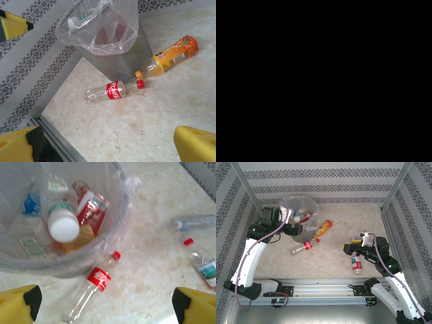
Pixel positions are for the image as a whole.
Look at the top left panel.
**Question:** What distance is the bin at pixel (135, 54) from the camera at, in m? No need to be exact.
**Answer:** 0.43

**Question:** What's the distance to the surface at (37, 82) from the camera position, in m? No need to be exact.
**Answer:** 0.77

**Question:** Which is nearer to the camera, would you say: the surface at (60, 8) or the surface at (151, 150)?
**Answer:** surface at (151, 150)

**Question:** Distance of the surface at (106, 95) from the lens, in m? No need to be exact.
**Answer:** 0.50

**Question:** What is the distance between the camera and the surface at (90, 102), in m? No need to be exact.
**Answer:** 0.57

